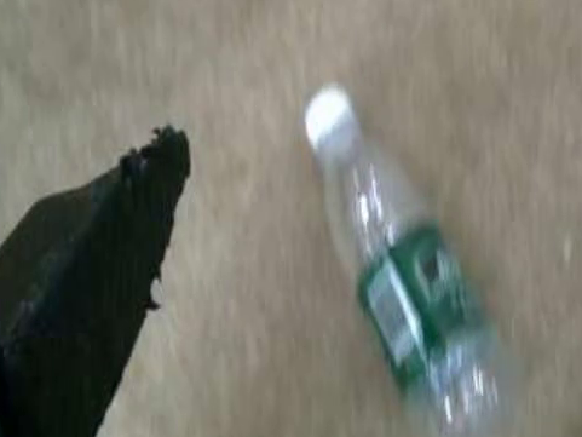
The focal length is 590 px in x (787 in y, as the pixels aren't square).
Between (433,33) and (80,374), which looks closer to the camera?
(80,374)

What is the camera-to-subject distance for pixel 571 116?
1.228ft

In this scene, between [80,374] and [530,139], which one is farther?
[530,139]

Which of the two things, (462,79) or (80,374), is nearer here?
(80,374)

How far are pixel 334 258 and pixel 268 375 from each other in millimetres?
68

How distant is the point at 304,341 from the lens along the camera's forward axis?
381 mm

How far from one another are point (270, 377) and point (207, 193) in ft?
0.344

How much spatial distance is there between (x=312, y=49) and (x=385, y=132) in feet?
0.242

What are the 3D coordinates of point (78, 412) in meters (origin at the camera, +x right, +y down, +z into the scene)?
(-0.030, 0.021, 0.094)

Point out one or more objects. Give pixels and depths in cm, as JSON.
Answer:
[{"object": "bottle", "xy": [405, 287], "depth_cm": 31.9}]

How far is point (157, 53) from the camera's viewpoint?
0.457 metres

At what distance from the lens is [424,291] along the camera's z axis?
1.036 ft

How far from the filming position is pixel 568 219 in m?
0.360

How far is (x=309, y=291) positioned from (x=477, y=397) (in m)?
0.121

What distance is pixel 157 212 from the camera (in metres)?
0.118

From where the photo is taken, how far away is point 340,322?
0.378 metres

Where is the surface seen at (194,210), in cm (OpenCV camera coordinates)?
(-6.4, -0.5, 41.8)

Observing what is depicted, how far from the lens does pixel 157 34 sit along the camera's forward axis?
18.18 inches
